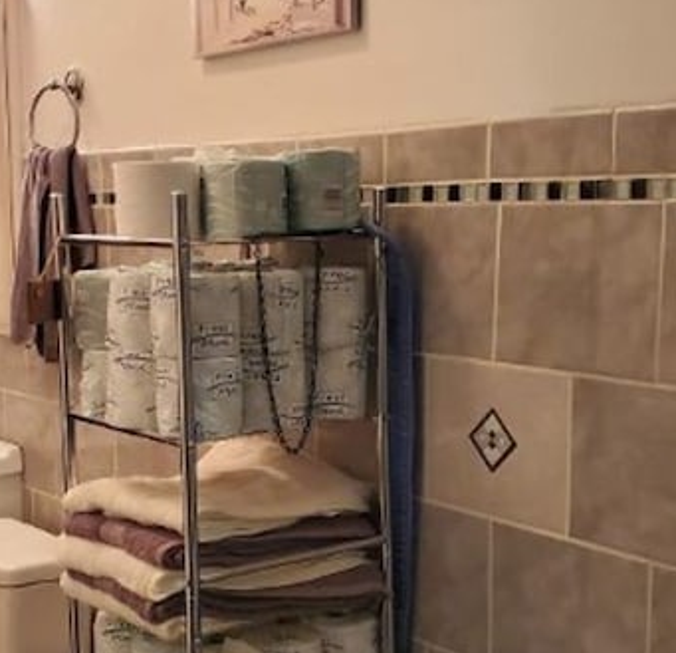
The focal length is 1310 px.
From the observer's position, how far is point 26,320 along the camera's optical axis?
2.03 meters

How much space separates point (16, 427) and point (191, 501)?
46.3 inches

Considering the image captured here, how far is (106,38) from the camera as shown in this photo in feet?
7.77

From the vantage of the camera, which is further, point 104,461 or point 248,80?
point 104,461

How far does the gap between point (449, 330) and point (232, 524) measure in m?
0.38

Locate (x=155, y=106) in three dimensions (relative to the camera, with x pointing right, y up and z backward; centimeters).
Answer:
(-31, 38, -225)

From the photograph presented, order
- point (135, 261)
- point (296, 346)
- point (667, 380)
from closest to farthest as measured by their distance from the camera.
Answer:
point (667, 380) < point (296, 346) < point (135, 261)

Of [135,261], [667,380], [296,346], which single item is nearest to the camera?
[667,380]

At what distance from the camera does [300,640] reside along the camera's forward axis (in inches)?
69.6

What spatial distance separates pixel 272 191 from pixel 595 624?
26.5 inches

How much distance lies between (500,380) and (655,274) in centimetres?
27

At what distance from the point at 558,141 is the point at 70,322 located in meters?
0.76

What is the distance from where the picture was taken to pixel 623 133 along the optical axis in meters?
1.50

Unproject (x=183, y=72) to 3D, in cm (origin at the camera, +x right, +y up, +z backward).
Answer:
(-26, 42, -219)

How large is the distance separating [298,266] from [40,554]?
90 centimetres

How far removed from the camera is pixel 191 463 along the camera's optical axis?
5.37 ft

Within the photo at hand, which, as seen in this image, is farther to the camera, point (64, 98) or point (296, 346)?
point (64, 98)

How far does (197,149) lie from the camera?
216 centimetres

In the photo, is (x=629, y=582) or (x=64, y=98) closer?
(x=629, y=582)

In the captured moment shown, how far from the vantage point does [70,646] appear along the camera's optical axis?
218 cm

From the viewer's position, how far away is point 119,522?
1.80m

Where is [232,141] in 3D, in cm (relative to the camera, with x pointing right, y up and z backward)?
(-17, 29, -209)

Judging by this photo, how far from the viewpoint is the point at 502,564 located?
169 centimetres
